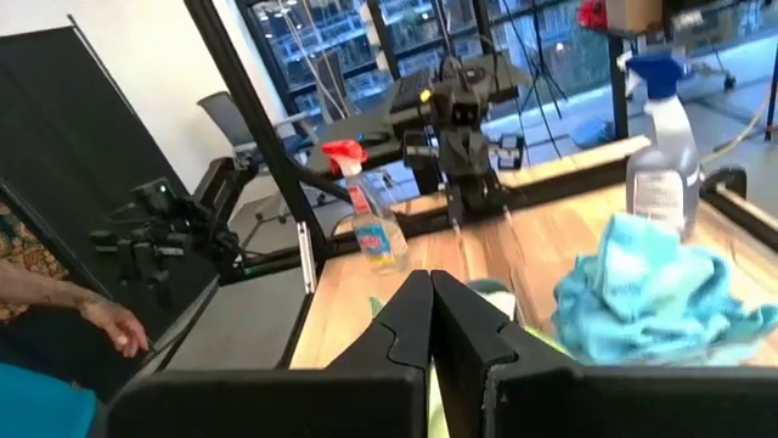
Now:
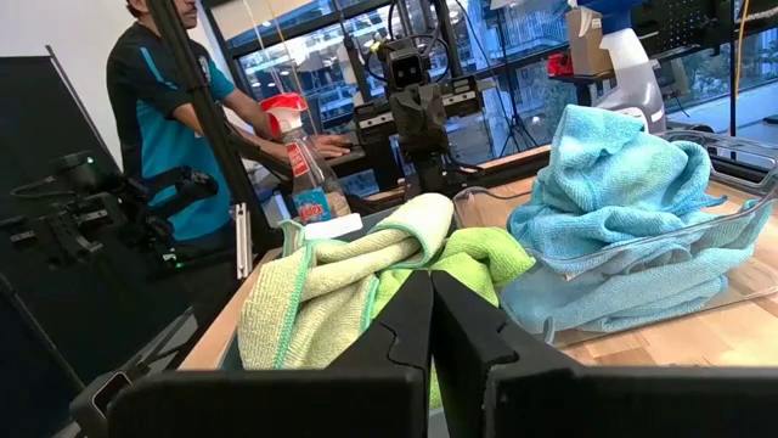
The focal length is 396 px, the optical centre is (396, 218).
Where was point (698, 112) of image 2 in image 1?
[737, 55]
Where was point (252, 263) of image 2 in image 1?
[316, 276]
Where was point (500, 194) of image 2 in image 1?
[537, 217]
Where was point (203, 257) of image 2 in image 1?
[268, 263]
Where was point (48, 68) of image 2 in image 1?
[74, 41]
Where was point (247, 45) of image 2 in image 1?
out of view
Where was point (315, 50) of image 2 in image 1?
out of view
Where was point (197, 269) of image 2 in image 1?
[264, 274]
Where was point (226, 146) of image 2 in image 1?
[287, 176]
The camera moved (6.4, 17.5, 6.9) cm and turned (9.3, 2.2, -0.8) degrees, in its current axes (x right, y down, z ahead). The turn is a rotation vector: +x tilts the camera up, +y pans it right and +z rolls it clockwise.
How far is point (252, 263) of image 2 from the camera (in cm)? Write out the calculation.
In image 1: (316, 276)
Lens distortion: small
Without the rotation = (316, 276) rotated by (-9.3, -2.2, 0.8) degrees = (295, 343)
Shift in y = 343 - 263 = 80 px
Pixels from centre = 343 - 218 = 125 px
Depth = (focal length * move down - pixels from centre * move ahead) / shift = (396 * 17.5 - 125 * 6.9) / 80 = (6930 - 862.5) / 80 = 6067.5 / 80 = 75.8 cm
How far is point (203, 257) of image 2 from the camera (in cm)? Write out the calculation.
In image 1: (268, 263)
Lens distortion: small
Without the rotation = (268, 263) rotated by (-9.3, -2.2, 0.8) degrees = (245, 329)
Shift in y = 329 - 257 = 72 px
Pixels from centre = 329 - 218 = 111 px
Depth = (focal length * move down - pixels from centre * move ahead) / shift = (396 * 17.5 - 111 * 6.9) / 72 = (6930 - 765.9) / 72 = 6164.1 / 72 = 85.6 cm
